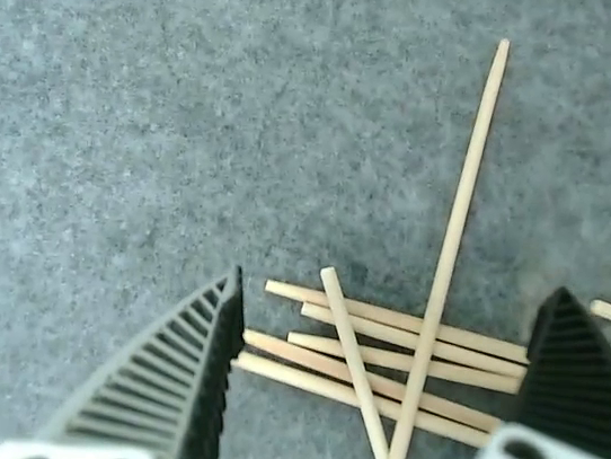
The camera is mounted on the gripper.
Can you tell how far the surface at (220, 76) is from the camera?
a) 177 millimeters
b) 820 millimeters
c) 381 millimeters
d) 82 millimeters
a
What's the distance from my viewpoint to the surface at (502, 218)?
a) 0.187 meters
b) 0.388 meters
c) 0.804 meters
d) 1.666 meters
a
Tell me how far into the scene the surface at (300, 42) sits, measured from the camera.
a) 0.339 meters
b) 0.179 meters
b
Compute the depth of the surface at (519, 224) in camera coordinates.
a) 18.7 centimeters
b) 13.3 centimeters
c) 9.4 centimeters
a
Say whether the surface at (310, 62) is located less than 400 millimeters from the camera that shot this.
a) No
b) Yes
b
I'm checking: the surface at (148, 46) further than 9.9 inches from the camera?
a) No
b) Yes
a
